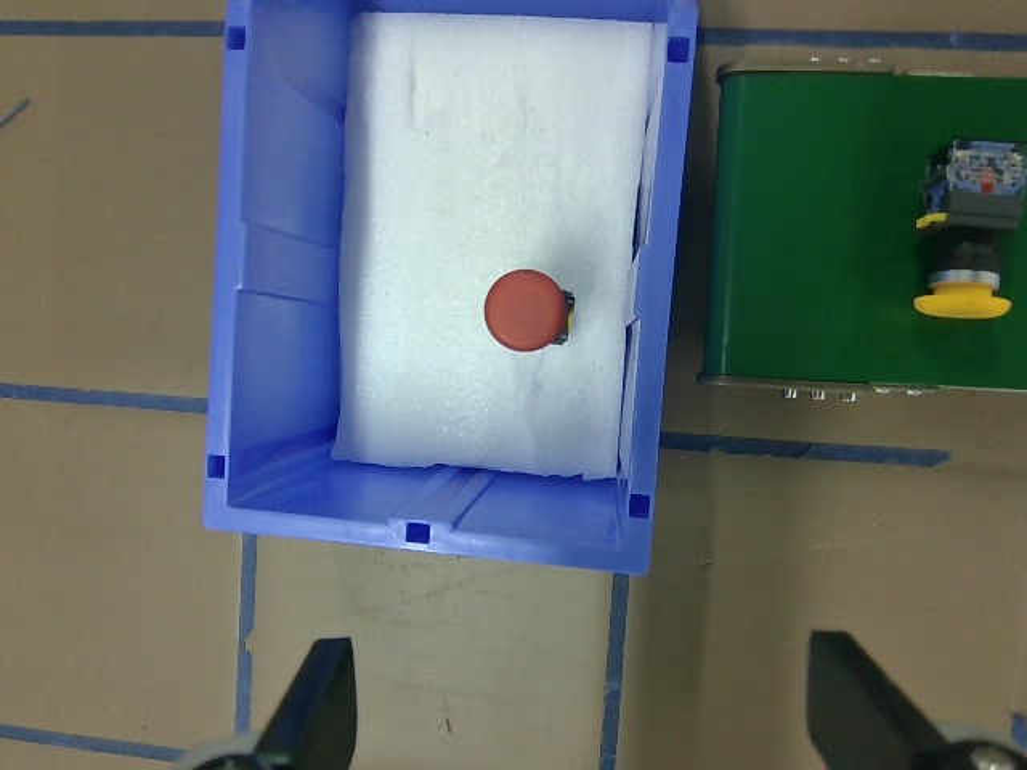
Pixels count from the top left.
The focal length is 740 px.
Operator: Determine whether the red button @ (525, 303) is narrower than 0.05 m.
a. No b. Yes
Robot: b. Yes
